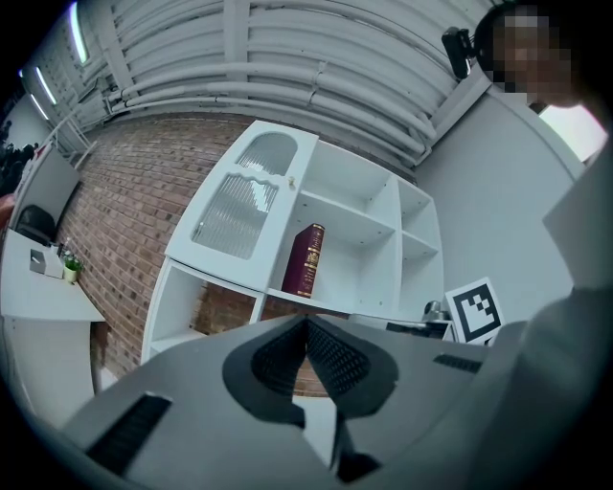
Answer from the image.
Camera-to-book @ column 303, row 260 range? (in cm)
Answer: The depth at the book @ column 303, row 260 is 41.9 cm.
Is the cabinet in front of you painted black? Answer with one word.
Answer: No
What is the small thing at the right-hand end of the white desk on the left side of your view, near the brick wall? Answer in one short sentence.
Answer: It looks like a small green plant in a light-coloured pot.
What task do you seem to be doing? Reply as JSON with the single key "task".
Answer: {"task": "picking up a book from a shelf or placing it there"}
